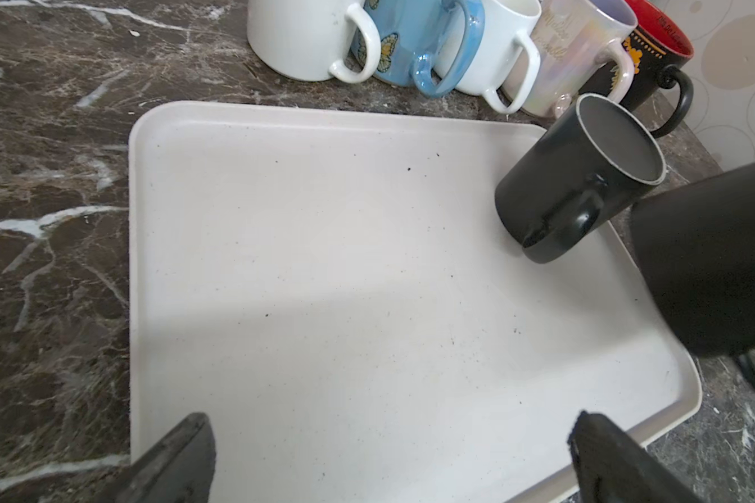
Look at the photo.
<question>To crop the inverted black mug at (579, 184) out of the photo while keeping the pearly mug at (579, 43), which edge should you trim from: top or bottom?</question>
<answer>bottom</answer>
<question>Would the pearly mug at (579, 43) have to move leftward in the picture to reach its centre?</question>
<answer>yes</answer>
<question>If the camera image were mistakenly flipped horizontally, would the pearly mug at (579, 43) appear to the left or right of the gripper?</question>
<answer>left</answer>
<question>Zoomed in at the bottom of this image and scrolling up, which of the pearly mug at (579, 43) or the inverted black mug at (579, 184) comes into view first?</question>
<answer>the inverted black mug</answer>
<question>If the photo were rotated 180 degrees, which side would the inverted black mug at (579, 184) end up on, right or left?</question>
<answer>left</answer>
